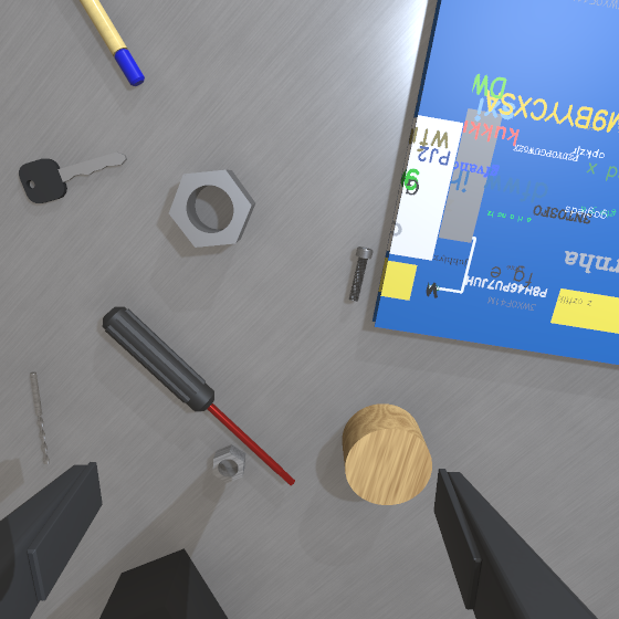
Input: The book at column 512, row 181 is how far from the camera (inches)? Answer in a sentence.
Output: Relative to the camera, the book at column 512, row 181 sits at a depth of 8.6in.
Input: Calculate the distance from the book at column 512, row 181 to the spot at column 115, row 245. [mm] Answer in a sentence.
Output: The book at column 512, row 181 and the spot at column 115, row 245 are 188mm apart.
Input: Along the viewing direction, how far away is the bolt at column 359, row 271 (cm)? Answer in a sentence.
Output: The camera sees the bolt at column 359, row 271 at a depth of 23.5cm.
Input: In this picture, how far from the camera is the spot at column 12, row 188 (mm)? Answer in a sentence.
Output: The depth of the spot at column 12, row 188 is 231mm.
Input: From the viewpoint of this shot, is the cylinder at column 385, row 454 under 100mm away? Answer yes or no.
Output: no
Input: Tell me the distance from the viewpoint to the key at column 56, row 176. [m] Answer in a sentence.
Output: The key at column 56, row 176 appears at a camera distance of 0.227m.
